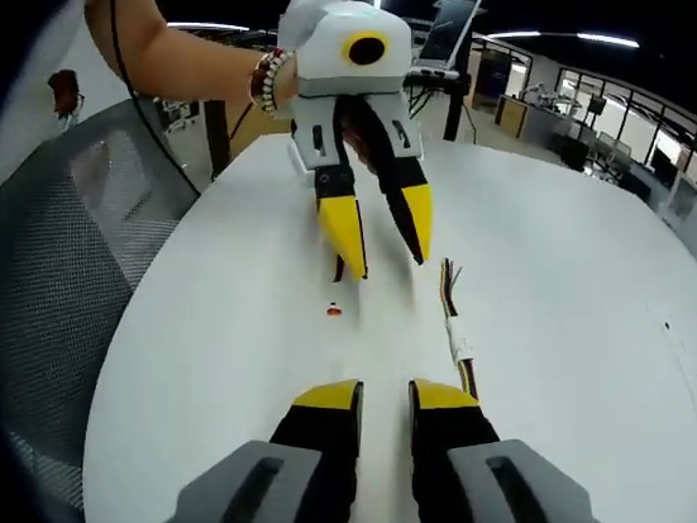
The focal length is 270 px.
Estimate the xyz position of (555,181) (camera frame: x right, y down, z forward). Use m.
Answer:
(0.421, -0.170, 0.412)

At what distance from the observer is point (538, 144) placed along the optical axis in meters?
3.169

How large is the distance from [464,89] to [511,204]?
411 millimetres

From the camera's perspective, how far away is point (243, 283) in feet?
0.662

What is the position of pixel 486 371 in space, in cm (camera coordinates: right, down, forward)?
(8.7, 7.1, 14.5)

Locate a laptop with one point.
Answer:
[459,27]

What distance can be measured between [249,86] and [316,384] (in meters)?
0.253

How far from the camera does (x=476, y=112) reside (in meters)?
4.263

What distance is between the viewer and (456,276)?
20.8cm

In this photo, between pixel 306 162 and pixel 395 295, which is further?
pixel 395 295

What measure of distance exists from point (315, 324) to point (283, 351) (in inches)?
1.12

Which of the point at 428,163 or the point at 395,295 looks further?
the point at 428,163

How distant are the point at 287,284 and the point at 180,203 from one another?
0.652 feet

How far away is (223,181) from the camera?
33.8cm

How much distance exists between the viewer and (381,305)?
0.188 m

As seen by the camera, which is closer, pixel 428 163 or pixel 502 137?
pixel 428 163

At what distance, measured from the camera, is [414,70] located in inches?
15.96

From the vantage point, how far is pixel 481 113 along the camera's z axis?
13.835 ft
